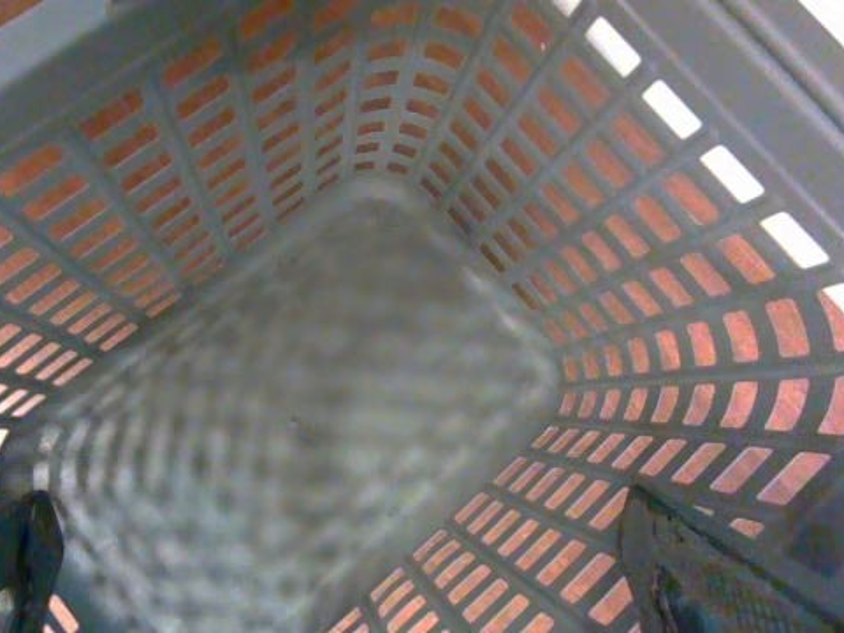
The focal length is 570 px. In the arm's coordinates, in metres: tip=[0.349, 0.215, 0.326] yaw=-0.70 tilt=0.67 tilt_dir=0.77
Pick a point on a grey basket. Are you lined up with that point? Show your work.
Grey basket: at (255, 269)
Going straight down, the gripper lands at: (304, 458)
Error right in the image ≈ -0.040 m
Error up in the image ≈ 0.134 m
Image right, in the arm's axes = (cos(yaw), sin(yaw)) = (cos(-0.70), sin(-0.70)) = (0.765, -0.644)
Image up, in the arm's axes = (-sin(yaw), cos(yaw)) = (0.644, 0.765)
Move = error right × image right + error up × image up = -0.040 × (0.765, -0.644) + 0.134 × (0.644, 0.765) = (0.056, 0.128) m
Target = tip + move = (0.349, 0.215) + (0.056, 0.128) = (0.405, 0.343) m
Distance to move = √(0.056² + 0.128²) = 0.140 m
Lined up (within 0.02 m)? 0.140 ≥ 0.02, so no
